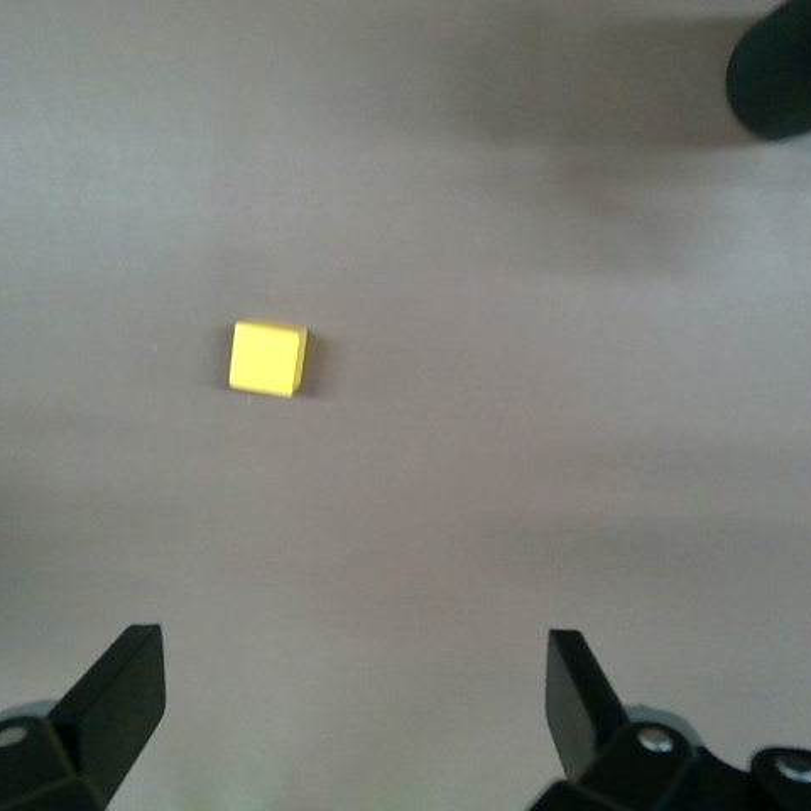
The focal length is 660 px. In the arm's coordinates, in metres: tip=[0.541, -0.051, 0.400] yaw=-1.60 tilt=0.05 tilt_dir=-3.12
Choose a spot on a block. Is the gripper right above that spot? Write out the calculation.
Block: at (266, 359)
Where the gripper would land: (386, 402)
Error right in the image ≈ -0.091 m
Error up in the image ≈ 0.043 m
Image right, in the arm's axes = (cos(yaw), sin(yaw)) = (cos(-1.60), sin(-1.60)) = (-0.029, -1.000)
Image up, in the arm's axes = (-sin(yaw), cos(yaw)) = (1.000, -0.029)
Move = error right × image right + error up × image up = -0.091 × (-0.029, -1.000) + 0.043 × (1.000, -0.029) = (0.046, 0.090) m
Goal = tip + move = (0.541, -0.051) + (0.046, 0.090) = (0.587, 0.039) m
Length of the move = √(0.046² + 0.090²) = 0.101 m
Lined up (within 0.02 m)? 0.101 ≥ 0.02, so no
